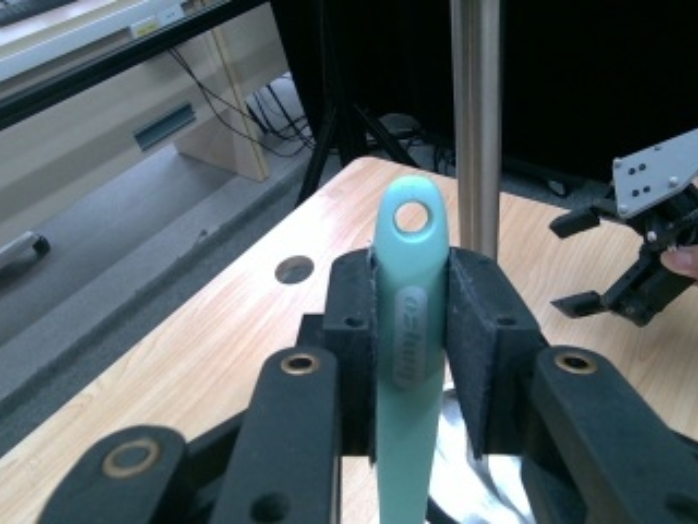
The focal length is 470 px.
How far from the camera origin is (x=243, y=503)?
0.156 feet

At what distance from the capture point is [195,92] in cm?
152.2

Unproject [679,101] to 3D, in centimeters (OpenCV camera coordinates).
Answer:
(84.1, -40.8, 117.2)

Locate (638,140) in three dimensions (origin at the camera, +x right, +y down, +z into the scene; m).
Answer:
(0.816, -0.342, 1.305)

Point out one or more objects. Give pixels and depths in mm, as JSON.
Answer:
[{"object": "teal spatula", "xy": [408, 328], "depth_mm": 112}]

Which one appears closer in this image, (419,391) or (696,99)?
(419,391)

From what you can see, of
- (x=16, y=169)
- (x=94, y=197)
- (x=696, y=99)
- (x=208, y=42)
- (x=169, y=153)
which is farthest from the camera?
(x=169, y=153)

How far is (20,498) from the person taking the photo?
0.435m

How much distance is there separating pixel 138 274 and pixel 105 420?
3.883ft

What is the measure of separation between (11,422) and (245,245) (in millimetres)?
791

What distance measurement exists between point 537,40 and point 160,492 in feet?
4.958

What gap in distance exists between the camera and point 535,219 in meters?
0.574

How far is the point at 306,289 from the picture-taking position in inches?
22.11

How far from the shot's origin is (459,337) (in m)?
0.095

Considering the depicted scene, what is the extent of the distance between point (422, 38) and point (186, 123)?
2.667ft

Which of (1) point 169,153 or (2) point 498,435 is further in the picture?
(1) point 169,153

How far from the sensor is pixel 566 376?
66 mm

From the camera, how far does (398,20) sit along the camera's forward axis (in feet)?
5.068
